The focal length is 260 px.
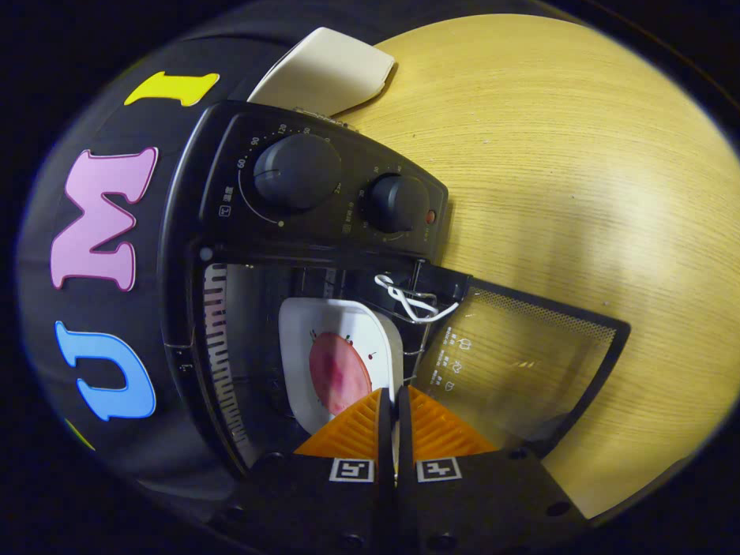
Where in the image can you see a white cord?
(412,301)

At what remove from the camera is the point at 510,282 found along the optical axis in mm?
170

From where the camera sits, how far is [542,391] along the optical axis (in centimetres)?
13.9

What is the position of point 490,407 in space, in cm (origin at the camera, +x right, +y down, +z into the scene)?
(9.4, 12.0, 16.6)

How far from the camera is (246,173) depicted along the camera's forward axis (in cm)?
8.8

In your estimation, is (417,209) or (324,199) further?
(417,209)

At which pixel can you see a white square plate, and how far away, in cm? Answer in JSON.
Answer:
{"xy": [340, 323], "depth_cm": 18.2}

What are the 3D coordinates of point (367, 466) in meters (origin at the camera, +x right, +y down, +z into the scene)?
(-0.003, 0.068, 0.060)

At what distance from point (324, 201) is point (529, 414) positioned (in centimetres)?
21.5

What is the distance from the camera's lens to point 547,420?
131 mm

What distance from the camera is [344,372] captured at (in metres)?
0.182

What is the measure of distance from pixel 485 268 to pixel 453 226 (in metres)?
0.050

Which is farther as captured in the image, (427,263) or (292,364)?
(292,364)

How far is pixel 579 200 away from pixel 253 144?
19.9 centimetres

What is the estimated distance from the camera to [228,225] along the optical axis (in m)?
0.090

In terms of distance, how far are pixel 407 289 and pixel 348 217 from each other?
6.7cm

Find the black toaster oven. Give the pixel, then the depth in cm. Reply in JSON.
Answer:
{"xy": [202, 189], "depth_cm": 8.0}

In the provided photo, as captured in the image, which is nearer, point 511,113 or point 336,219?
point 336,219

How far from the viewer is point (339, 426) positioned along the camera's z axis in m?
0.098

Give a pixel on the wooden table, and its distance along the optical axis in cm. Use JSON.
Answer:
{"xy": [597, 189], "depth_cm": 11.8}

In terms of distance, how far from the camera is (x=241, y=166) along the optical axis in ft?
0.284
